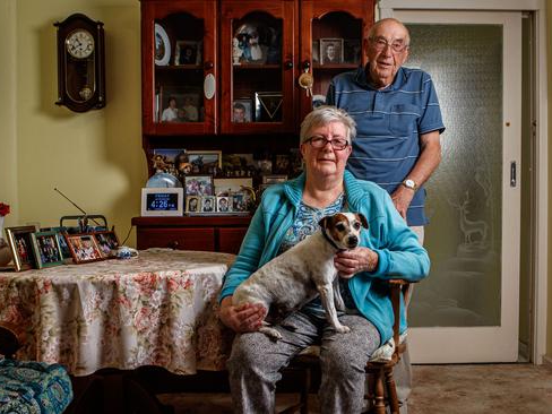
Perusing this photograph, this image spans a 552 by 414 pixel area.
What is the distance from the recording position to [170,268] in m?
1.76

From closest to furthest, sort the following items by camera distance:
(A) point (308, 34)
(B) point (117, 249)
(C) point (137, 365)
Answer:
(C) point (137, 365) → (B) point (117, 249) → (A) point (308, 34)

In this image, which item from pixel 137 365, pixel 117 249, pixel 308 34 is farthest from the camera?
pixel 308 34

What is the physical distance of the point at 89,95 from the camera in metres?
3.01

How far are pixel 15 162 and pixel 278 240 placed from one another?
2.05 m

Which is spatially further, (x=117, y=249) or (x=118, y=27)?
(x=118, y=27)

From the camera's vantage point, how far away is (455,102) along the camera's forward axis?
317cm

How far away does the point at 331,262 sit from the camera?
5.18 ft

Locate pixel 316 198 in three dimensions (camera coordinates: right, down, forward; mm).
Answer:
(133, -28, 1801)

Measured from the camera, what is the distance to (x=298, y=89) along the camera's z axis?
9.36 feet

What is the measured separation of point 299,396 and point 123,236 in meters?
1.32

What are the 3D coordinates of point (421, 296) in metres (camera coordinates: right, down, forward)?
(0.85, 0.53, 3.18)

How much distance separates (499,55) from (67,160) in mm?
2550

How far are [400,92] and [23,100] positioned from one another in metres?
2.13

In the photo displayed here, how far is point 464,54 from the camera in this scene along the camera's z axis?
10.3 ft

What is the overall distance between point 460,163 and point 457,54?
2.06 ft

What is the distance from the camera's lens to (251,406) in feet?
5.06

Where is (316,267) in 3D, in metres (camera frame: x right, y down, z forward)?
(0.12, 0.17, 1.58)

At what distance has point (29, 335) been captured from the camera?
5.50ft

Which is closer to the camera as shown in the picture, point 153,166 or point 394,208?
point 394,208

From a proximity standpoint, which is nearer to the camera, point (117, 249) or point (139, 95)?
point (117, 249)

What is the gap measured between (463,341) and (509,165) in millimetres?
1052

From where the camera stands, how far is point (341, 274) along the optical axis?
5.32 feet
